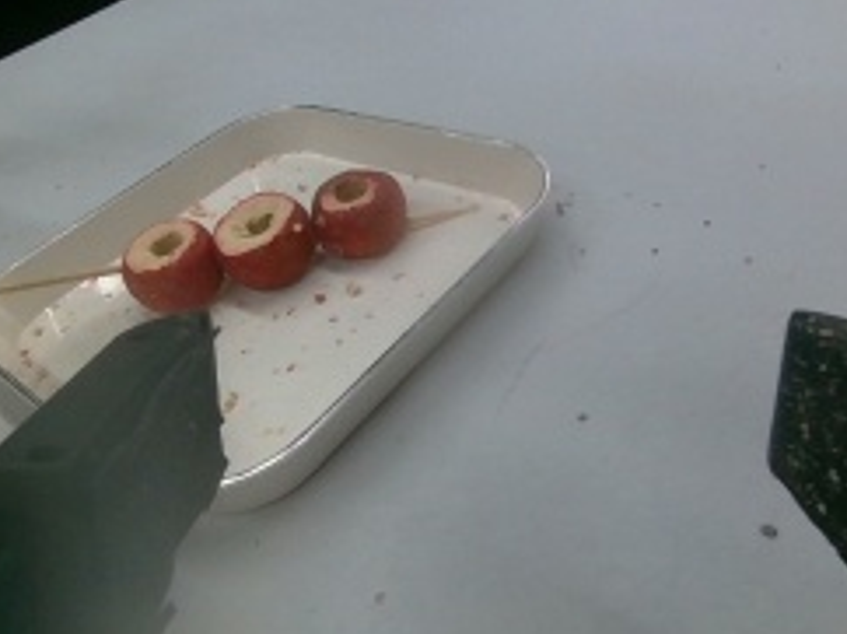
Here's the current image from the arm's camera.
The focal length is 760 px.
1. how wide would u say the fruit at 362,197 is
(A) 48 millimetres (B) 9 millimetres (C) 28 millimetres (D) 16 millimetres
(C)
